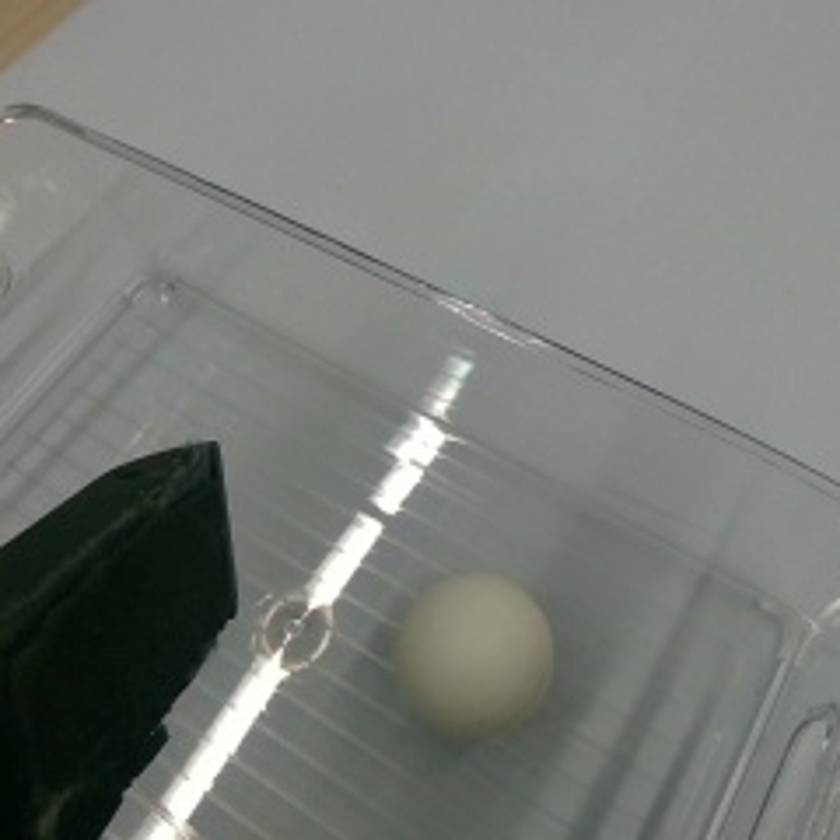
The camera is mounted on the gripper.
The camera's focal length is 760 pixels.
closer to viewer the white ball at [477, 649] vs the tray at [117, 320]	the white ball
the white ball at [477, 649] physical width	4cm
